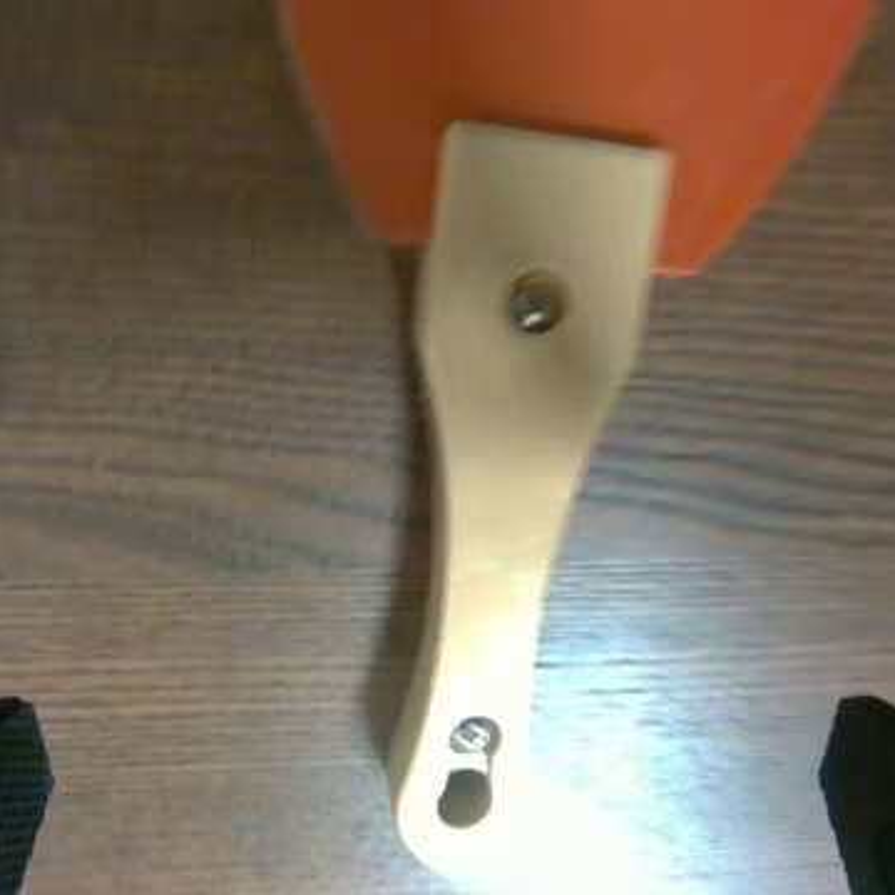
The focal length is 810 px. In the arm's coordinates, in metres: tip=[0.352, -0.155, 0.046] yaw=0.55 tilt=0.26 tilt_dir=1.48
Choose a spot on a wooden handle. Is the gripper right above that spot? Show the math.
Wooden handle: at (548, 200)
Spot straight below the gripper: (375, 568)
Gap right in the picture ~ 0.025 m
Gap up in the picture ~ 0.063 m
Picture right, in the arm's axes = (cos(yaw), sin(yaw)) = (cos(0.55), sin(0.55)) = (0.853, 0.523)
Picture up, in the arm's axes = (-sin(yaw), cos(yaw)) = (-0.523, 0.853)
Move = gap right * picture right + gap up * picture up = 0.025 * (0.853, 0.523) + 0.063 * (-0.523, 0.853) = (-0.012, 0.067) m
Target = tip + move = (0.352, -0.155) + (-0.012, 0.067) = (0.340, -0.088) m
Length of the move = sqrt((-0.012)**2 + 0.067**2) = 0.068 m
Lined up (within 0.02 m)? 0.068 >= 0.02, so no
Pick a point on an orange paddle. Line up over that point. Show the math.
Orange paddle: at (565, 135)
Spot straight below the gripper: (375, 568)
Gap right in the picture ~ 0.027 m
Gap up in the picture ~ 0.073 m
Picture right, in the arm's axes = (cos(yaw), sin(yaw)) = (cos(0.55), sin(0.55)) = (0.853, 0.523)
Picture up, in the arm's axes = (-sin(yaw), cos(yaw)) = (-0.523, 0.853)
Move = gap right * picture right + gap up * picture up = 0.027 * (0.853, 0.523) + 0.073 * (-0.523, 0.853) = (-0.015, 0.076) m
Target = tip + move = (0.352, -0.155) + (-0.015, 0.076) = (0.337, -0.079) m
Length of the move = sqrt((-0.015)**2 + 0.076**2) = 0.077 m
Already lined up (within 0.02 m)? 0.077 >= 0.02, so no
